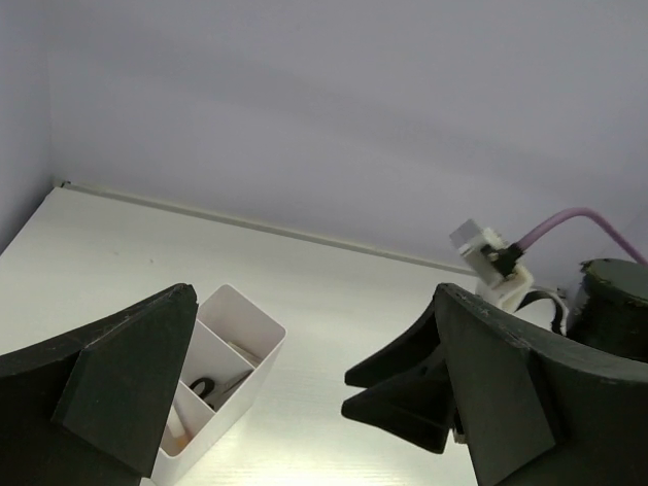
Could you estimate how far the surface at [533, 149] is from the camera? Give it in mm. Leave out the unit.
777
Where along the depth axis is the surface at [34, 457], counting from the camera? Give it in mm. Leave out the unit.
71
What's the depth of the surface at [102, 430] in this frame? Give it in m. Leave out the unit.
0.090
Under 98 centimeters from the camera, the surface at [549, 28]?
Yes.
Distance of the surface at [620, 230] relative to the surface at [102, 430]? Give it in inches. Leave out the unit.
44.2
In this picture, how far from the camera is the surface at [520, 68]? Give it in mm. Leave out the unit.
679
